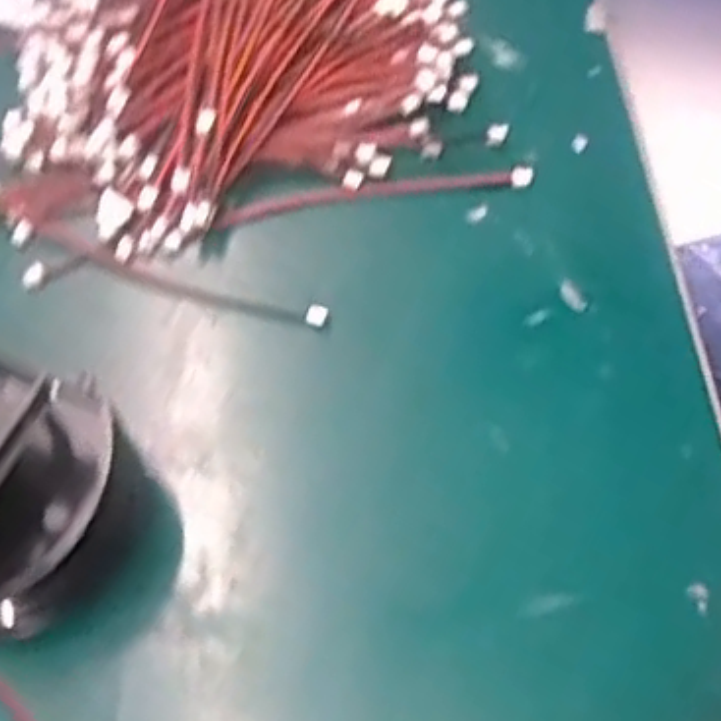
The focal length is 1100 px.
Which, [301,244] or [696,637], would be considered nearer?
[696,637]

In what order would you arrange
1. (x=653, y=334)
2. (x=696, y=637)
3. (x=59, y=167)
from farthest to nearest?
(x=59, y=167)
(x=653, y=334)
(x=696, y=637)

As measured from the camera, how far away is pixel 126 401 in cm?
30.5

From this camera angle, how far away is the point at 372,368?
30.0cm

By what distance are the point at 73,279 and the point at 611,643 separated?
7.03 inches

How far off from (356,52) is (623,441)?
0.136m

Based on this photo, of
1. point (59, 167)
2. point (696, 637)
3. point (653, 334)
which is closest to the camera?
point (696, 637)

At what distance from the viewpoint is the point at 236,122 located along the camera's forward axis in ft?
1.054

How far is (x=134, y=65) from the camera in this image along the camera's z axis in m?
0.320

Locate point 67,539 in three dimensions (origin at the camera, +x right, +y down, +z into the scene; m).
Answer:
(-0.067, 0.041, 0.254)

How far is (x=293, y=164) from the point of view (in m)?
0.329

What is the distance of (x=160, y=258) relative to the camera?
31.8cm

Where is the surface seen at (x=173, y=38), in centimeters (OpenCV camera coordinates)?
(-5.4, -9.4, 33.2)

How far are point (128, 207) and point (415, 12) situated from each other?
3.93 inches

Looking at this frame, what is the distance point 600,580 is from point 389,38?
6.50 inches

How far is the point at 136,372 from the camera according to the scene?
308 mm

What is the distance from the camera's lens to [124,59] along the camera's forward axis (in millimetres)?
323

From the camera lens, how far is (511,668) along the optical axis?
267 millimetres

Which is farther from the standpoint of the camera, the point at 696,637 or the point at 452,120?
the point at 452,120

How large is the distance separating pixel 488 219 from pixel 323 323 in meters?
0.057

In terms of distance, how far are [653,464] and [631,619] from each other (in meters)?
0.042

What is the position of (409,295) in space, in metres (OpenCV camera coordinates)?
(0.014, -0.018, 0.309)

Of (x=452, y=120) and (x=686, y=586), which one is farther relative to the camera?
(x=452, y=120)
